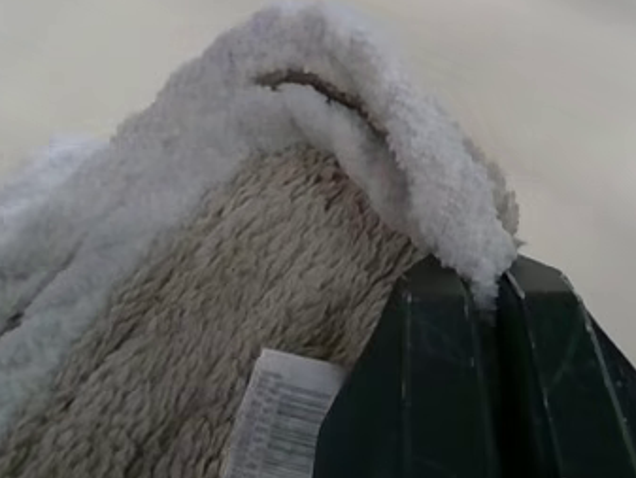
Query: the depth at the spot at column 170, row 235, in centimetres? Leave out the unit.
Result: 10.9
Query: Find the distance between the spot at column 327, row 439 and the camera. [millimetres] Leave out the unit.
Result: 67
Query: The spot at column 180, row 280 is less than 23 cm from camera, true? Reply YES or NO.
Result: YES
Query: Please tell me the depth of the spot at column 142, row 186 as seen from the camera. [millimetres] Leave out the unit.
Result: 115
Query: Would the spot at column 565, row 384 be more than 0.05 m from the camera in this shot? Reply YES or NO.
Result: YES
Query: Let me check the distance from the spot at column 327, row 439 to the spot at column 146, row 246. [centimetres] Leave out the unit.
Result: 5.1
